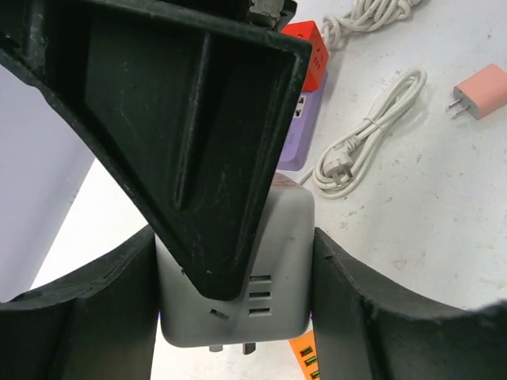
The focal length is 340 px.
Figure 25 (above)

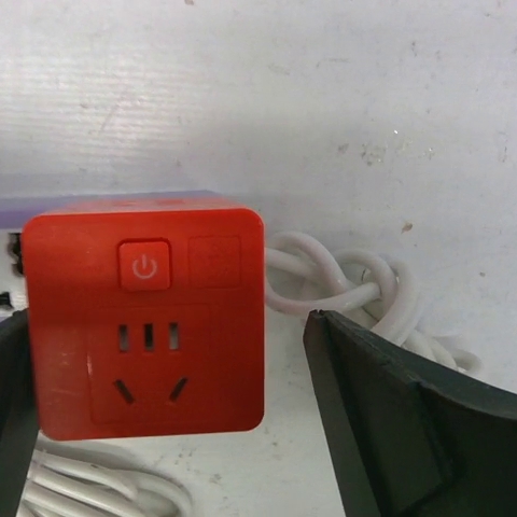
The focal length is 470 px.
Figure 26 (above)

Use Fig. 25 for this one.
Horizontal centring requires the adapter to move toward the left.
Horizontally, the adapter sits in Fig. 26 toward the left.
